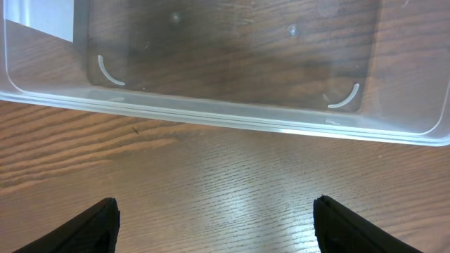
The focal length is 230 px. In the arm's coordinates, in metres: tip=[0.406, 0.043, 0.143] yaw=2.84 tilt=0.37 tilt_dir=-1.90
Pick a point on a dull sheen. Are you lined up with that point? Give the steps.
Dull sheen: at (239, 204)
Spot straight below the gripper: (224, 146)
Error right in the image ≈ 0.018 m
Error up in the image ≈ -0.067 m
Image right, in the arm's axes = (cos(yaw), sin(yaw)) = (cos(2.84), sin(2.84)) = (-0.955, 0.297)
Image up, in the arm's axes = (-sin(yaw), cos(yaw)) = (-0.297, -0.955)
Move = error right × image right + error up × image up = 0.018 × (-0.955, 0.297) + (-0.067) × (-0.297, -0.955) = (0.003, 0.069) m
Goal = tip + move = (0.406, 0.043) + (0.003, 0.069) = (0.409, 0.112) m
Length of the move = √(0.003² + 0.069²) = 0.069 m
Lined up (within 0.02 m)? 0.069 ≥ 0.02, so no
